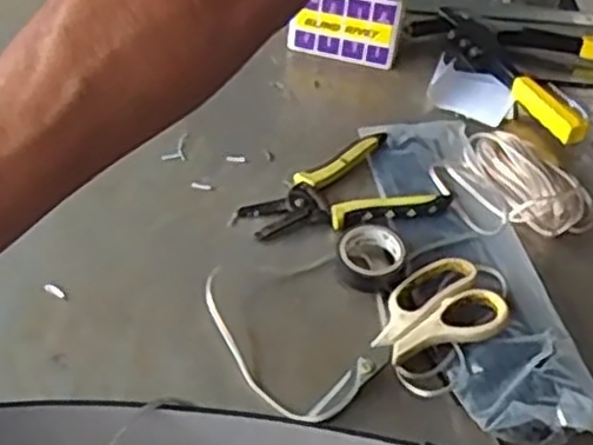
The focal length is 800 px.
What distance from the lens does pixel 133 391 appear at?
536 mm

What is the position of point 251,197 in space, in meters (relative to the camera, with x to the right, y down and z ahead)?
(-0.038, -0.021, 0.676)

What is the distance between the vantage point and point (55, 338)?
553 mm

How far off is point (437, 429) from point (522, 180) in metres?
0.248

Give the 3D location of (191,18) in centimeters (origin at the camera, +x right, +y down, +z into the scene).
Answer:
(-4.1, -8.0, 30.8)

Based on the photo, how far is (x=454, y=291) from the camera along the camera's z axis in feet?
1.921

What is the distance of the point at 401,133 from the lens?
752mm

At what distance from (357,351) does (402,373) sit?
35 millimetres

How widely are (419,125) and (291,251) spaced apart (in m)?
0.211

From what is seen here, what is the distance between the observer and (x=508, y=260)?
2.100 feet

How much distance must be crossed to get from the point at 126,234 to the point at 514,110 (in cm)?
40.5

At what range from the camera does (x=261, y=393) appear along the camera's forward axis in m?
0.531

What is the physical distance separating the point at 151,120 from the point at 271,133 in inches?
16.30

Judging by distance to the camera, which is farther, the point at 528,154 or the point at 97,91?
the point at 528,154

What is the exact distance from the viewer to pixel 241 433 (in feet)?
1.119

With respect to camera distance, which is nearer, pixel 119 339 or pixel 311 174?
pixel 119 339

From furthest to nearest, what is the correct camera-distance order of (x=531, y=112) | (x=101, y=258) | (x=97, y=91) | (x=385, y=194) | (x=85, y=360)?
(x=531, y=112)
(x=385, y=194)
(x=101, y=258)
(x=85, y=360)
(x=97, y=91)

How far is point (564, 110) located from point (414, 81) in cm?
15.7

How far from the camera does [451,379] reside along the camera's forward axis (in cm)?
54.6

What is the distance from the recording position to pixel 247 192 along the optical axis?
0.682 meters

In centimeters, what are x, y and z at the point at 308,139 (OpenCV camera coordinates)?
(1.1, -7.8, 75.3)

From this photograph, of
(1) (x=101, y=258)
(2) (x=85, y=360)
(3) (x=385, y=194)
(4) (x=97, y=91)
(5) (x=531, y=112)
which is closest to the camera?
(4) (x=97, y=91)

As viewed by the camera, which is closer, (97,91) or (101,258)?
(97,91)
